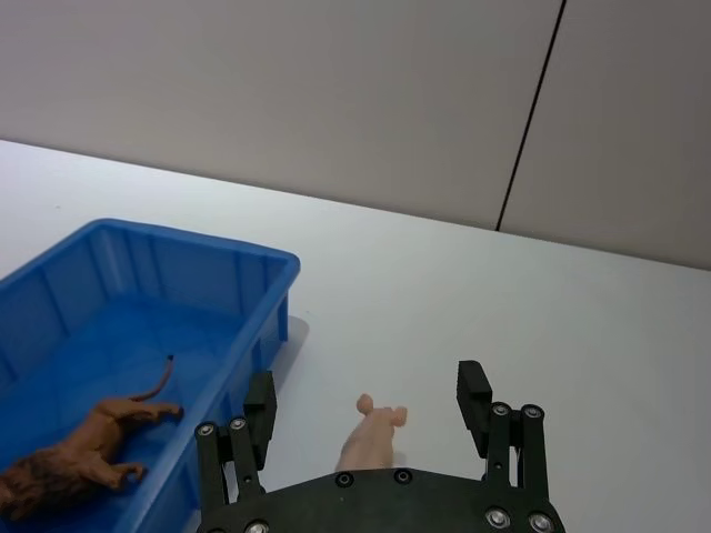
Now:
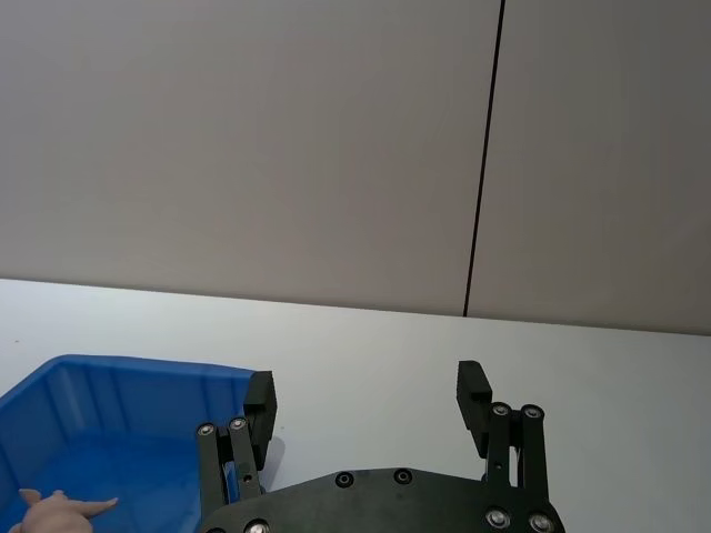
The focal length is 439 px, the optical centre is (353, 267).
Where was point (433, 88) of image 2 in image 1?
out of view
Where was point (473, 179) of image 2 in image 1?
[533, 83]
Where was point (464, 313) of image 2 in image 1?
[498, 227]
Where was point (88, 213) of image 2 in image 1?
[124, 83]
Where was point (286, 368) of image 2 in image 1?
[314, 258]
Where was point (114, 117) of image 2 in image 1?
out of view
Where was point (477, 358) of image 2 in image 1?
[504, 271]
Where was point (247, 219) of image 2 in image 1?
[286, 105]
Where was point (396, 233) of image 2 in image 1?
[439, 136]
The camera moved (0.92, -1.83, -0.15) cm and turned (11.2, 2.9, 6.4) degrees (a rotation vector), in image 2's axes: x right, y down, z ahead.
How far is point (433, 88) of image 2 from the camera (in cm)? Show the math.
Match in image 1: out of view, so can't triangulate
Depth by eye ≈ 43.8 cm
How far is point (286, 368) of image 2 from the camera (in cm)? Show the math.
Match in image 1: (314, 258)
Lens distortion: small
Corrected for the turn = (314, 258) rotated by (-11.2, -2.9, -6.4) degrees = (295, 350)
Shift in y = 350 - 368 = -18 px
Pixels from centre = 350 - 267 = 83 px
Depth = (focal length · move down - pixels from centre · move ahead) / shift = (439 · (-1.83) - 83 · (-0.15)) / (-18) = (-803.37 - (-12.45)) / (-18) = -790.92 / (-18) = 43.9 cm
